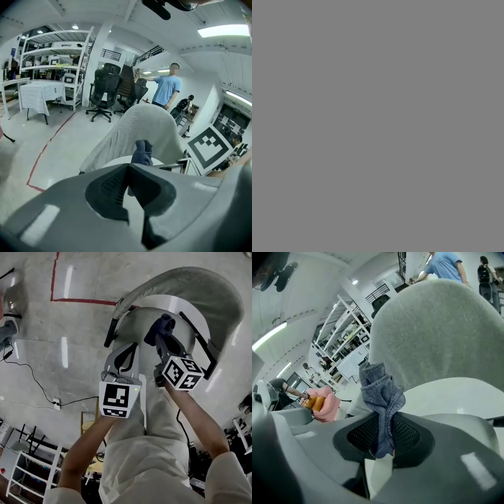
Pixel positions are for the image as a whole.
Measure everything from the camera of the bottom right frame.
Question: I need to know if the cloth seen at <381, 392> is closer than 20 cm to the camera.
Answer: Yep

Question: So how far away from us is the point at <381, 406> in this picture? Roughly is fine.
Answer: I'd say 10 cm.

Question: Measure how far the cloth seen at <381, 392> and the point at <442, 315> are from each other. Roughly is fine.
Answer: About 19 cm apart.

